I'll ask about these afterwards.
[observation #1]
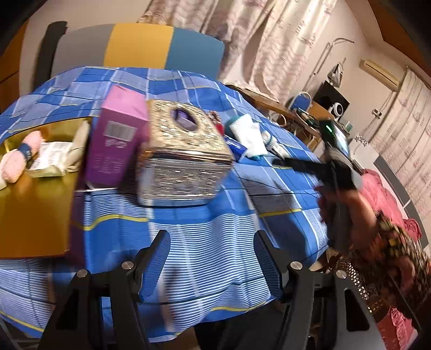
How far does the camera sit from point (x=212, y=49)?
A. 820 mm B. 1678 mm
A
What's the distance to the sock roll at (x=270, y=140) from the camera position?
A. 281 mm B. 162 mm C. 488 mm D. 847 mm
C
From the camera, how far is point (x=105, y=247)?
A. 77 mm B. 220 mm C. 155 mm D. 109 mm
C
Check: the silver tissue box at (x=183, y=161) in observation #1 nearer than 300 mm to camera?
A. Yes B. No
A
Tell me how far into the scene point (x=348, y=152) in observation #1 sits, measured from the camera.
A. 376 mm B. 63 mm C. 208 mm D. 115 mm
C
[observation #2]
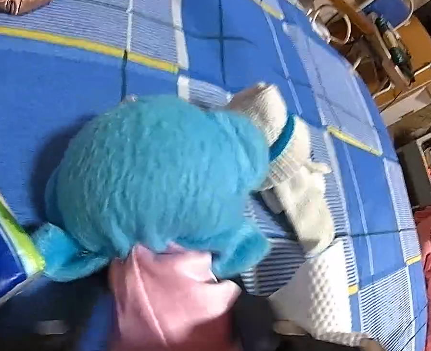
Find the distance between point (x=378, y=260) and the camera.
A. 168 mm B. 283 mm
B
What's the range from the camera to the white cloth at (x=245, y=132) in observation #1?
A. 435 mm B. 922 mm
A
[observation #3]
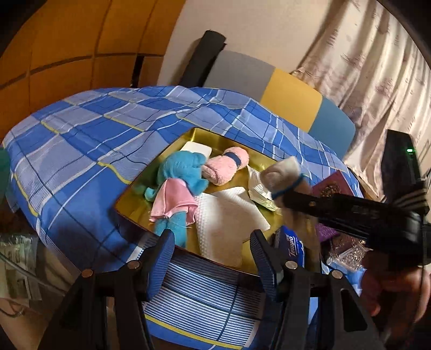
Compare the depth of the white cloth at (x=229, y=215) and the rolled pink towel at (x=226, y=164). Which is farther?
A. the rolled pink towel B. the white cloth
A
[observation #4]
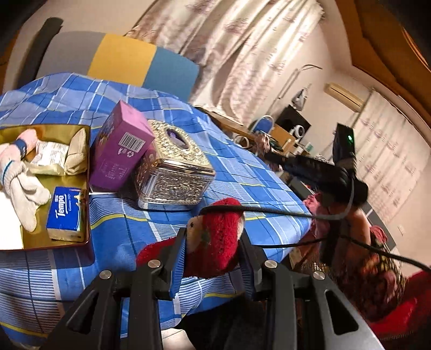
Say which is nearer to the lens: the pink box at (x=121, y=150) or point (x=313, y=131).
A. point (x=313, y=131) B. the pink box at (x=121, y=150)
B
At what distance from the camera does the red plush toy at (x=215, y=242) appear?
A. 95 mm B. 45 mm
A
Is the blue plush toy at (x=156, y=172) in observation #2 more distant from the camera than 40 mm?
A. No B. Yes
B
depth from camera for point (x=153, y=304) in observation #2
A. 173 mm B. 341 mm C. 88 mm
C
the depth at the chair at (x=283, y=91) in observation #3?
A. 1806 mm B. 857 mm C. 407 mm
B
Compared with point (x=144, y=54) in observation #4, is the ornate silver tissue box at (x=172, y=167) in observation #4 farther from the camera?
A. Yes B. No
B
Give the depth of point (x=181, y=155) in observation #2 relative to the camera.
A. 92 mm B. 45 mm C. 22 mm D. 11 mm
A
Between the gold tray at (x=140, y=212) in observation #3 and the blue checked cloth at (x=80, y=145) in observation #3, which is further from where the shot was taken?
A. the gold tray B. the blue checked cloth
B
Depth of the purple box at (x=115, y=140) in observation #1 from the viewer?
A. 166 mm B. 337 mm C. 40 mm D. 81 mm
A
